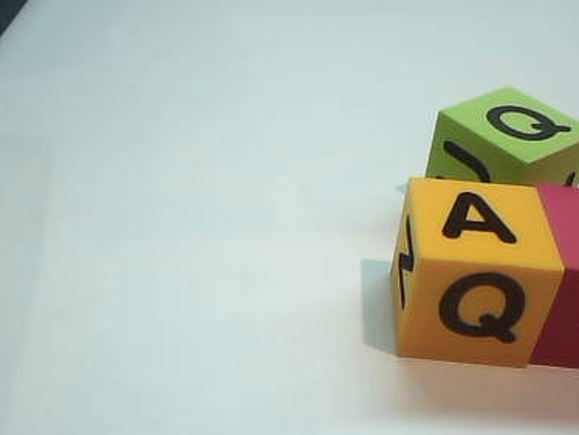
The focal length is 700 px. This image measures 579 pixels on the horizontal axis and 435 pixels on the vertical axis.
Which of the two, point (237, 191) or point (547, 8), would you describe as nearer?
point (237, 191)

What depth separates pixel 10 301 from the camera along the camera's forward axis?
0.926 ft

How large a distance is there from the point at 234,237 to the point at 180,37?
216 millimetres

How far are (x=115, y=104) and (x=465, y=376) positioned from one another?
0.253m

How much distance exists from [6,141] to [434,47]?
0.290 metres

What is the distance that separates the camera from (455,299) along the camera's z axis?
9.83 inches

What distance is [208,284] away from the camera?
295 mm

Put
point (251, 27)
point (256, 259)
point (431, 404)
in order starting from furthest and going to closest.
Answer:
1. point (251, 27)
2. point (256, 259)
3. point (431, 404)

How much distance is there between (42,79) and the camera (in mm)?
426

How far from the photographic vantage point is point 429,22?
1.744 ft

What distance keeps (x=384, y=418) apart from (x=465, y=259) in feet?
0.207

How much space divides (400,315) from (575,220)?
74 millimetres

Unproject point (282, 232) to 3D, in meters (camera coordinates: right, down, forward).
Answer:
(-0.003, 0.007, 0.324)

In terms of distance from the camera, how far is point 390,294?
296 mm

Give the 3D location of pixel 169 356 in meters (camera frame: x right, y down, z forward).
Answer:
(-0.045, 0.052, 0.264)

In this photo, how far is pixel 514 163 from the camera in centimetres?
29.5

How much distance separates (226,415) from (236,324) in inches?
1.70

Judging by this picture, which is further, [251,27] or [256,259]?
[251,27]

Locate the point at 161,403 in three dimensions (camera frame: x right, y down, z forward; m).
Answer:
(-0.045, 0.065, 0.247)

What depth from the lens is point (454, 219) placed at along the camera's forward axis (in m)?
0.257

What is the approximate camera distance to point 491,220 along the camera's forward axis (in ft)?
0.845

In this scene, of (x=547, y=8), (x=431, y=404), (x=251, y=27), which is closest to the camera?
(x=431, y=404)

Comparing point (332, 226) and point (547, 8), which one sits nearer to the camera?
point (332, 226)
